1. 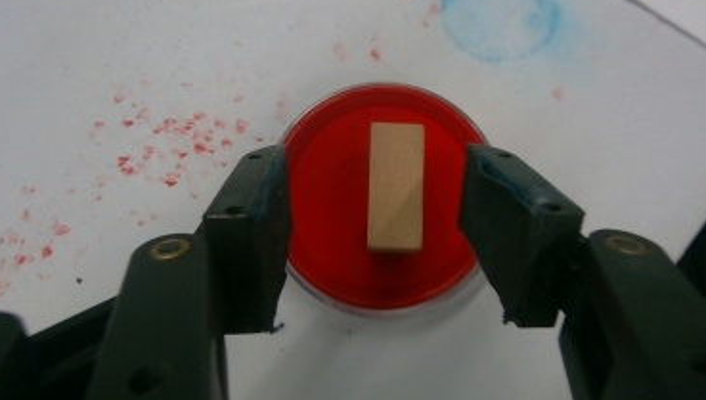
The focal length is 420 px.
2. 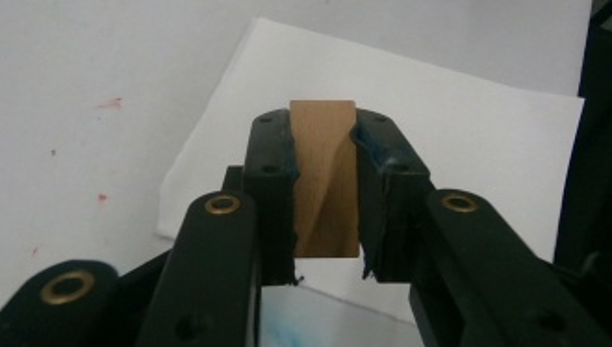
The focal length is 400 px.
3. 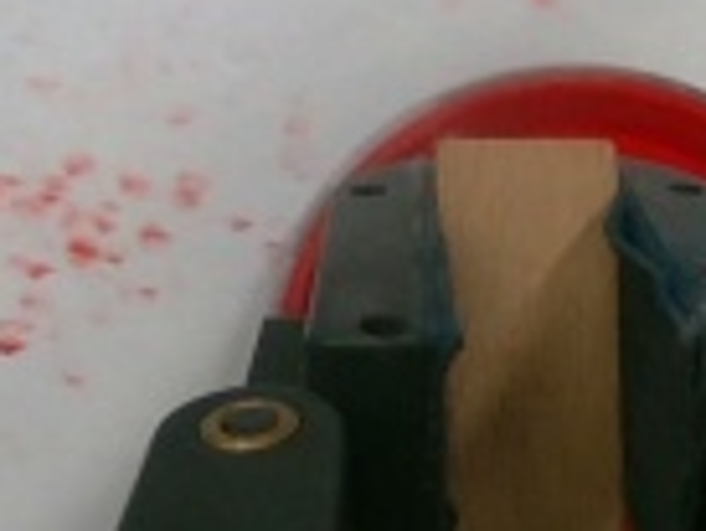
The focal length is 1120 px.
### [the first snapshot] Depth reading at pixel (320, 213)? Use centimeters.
approx. 13.9 centimeters

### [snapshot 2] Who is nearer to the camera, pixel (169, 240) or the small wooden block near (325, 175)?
the small wooden block near (325, 175)

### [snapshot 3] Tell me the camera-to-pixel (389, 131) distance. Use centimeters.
approx. 15.0 centimeters

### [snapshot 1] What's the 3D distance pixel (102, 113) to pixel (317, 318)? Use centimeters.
approx. 11.7 centimeters

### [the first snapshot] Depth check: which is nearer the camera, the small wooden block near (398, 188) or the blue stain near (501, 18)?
the small wooden block

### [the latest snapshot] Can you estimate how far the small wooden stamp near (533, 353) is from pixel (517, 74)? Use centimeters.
approx. 6.0 centimeters

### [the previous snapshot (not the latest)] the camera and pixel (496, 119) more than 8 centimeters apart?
yep

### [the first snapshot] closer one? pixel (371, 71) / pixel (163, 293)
pixel (163, 293)

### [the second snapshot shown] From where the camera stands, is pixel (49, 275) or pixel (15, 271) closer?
pixel (49, 275)

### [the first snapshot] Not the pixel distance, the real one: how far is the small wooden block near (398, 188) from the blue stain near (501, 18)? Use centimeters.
approx. 9.8 centimeters

